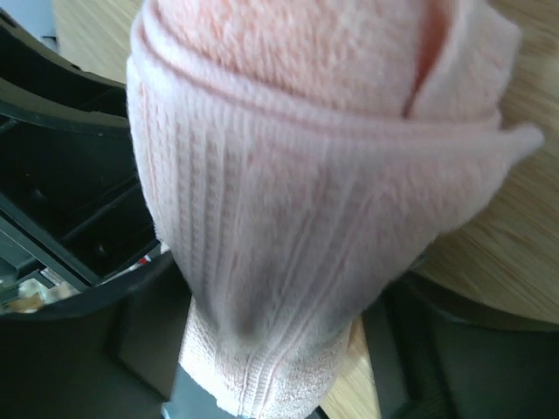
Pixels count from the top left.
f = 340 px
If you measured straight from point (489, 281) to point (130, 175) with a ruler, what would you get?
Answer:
about 13.1 centimetres
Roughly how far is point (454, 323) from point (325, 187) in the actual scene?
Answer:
about 3.8 centimetres
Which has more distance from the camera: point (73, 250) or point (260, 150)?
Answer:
point (73, 250)
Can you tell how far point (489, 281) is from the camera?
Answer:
about 11.1 centimetres
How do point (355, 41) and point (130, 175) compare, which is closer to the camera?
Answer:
point (355, 41)
